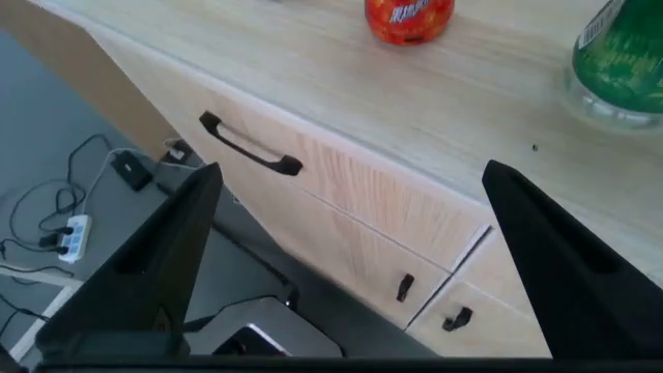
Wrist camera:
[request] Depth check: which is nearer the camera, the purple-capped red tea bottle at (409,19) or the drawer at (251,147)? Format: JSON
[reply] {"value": "purple-capped red tea bottle"}
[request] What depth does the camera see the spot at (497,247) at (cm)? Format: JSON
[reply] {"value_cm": 23.3}
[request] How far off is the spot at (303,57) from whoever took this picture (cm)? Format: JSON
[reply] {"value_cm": 27.3}
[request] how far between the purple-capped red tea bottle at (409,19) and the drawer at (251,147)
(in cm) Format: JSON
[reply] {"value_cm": 20.7}
